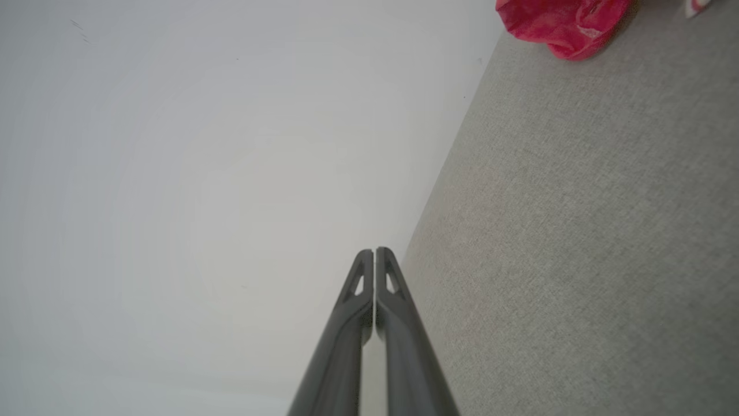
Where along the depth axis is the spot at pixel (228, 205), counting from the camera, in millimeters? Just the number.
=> 567
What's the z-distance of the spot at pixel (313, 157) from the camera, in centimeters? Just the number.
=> 53.9
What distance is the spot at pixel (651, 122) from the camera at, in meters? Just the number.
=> 0.139
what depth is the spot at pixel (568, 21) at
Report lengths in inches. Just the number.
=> 7.7
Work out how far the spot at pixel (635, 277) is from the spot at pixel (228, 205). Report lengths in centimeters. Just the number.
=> 59.7
